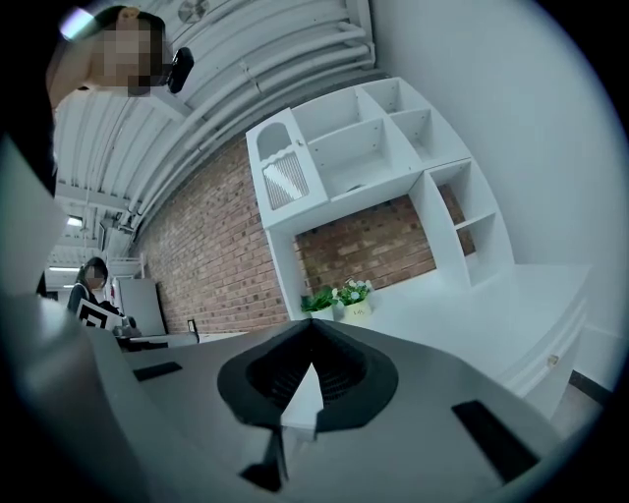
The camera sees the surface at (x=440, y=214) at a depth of 0.476 m.
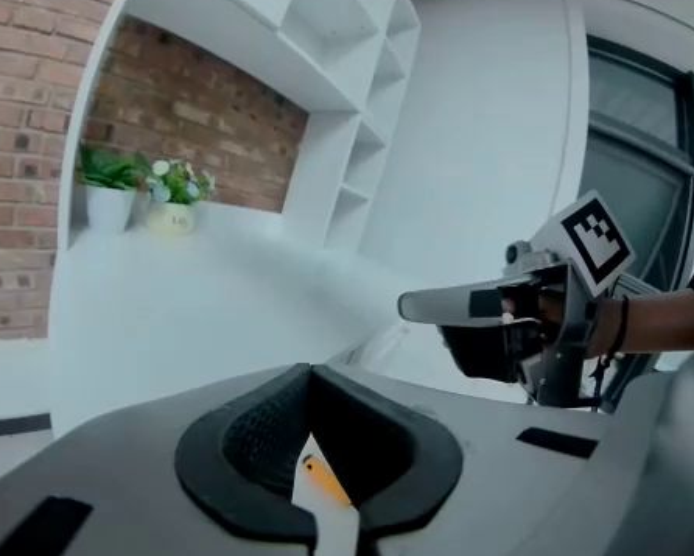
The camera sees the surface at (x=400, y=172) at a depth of 1.175 m.
